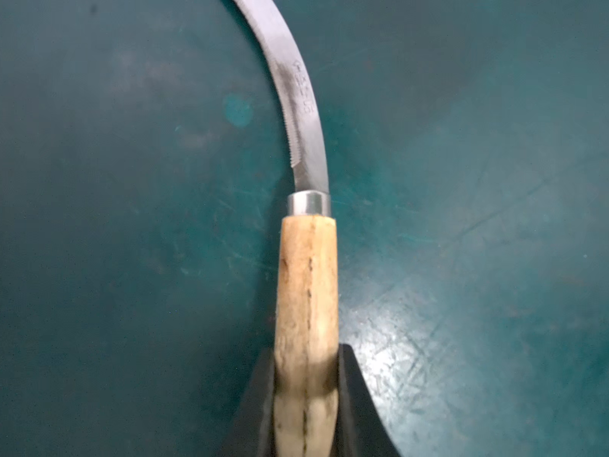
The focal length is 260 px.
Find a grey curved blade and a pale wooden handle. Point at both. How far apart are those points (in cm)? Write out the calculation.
Grey curved blade: at (262, 15), depth ≈ 10.8 cm
Pale wooden handle: at (305, 343), depth ≈ 7.6 cm
Gap across the image ≈ 11.8 cm
Depth gap = 10.8 − 7.6 = 3.2 cm
Distance = √(gap across the image² + depth gap²) = √(11.8² + 3.2²) = 12.2 cm
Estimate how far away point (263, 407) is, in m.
0.062
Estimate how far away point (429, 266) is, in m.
0.109
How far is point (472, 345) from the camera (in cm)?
10.7
